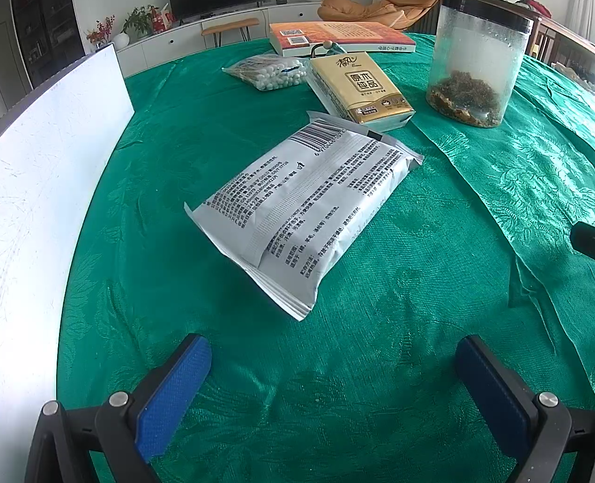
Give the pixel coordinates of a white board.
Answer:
(10, 223)

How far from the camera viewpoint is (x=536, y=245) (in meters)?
0.13

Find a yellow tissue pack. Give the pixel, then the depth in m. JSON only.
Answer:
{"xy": [359, 87], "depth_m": 0.183}

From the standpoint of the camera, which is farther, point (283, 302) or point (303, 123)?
point (303, 123)

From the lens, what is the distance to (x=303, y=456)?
0.08 m

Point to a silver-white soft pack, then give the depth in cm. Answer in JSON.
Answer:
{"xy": [305, 208], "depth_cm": 13.4}

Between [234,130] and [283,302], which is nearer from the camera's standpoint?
[283,302]

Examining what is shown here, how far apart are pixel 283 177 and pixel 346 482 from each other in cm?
14.0

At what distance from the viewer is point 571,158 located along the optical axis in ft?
0.60

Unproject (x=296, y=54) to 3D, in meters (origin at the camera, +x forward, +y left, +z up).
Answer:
(0.336, 0.009, 0.257)

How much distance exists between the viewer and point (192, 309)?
0.12 metres

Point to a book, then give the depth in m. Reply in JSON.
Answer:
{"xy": [340, 37], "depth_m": 0.339}

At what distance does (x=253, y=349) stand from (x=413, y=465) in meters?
0.08

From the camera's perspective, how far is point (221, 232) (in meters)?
0.14

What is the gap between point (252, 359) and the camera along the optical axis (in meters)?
0.11

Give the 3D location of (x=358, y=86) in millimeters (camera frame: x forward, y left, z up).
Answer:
(183, -41, 113)

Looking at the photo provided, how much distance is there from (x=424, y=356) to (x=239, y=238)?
9.6 cm

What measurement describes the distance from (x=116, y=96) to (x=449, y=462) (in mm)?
393

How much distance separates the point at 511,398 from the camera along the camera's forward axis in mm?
56

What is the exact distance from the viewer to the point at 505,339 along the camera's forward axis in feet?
0.33

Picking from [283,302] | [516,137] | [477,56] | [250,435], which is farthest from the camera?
[516,137]
